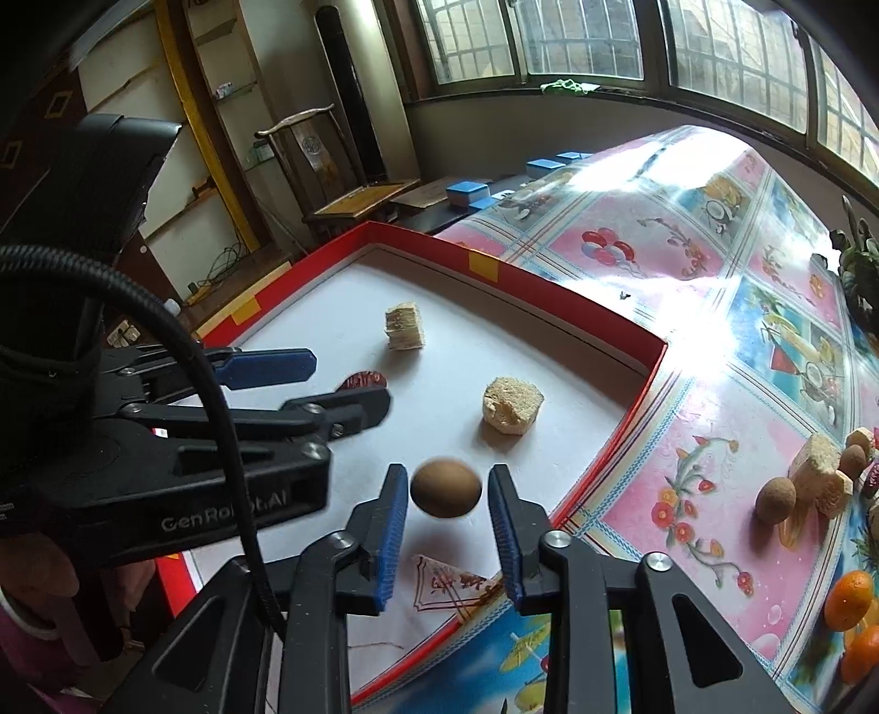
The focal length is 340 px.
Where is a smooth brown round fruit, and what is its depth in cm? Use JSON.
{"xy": [446, 487], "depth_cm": 11.2}
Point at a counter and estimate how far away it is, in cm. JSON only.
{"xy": [687, 264], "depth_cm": 21.8}
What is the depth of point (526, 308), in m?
0.205
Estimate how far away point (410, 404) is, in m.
0.178
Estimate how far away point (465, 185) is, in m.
0.334
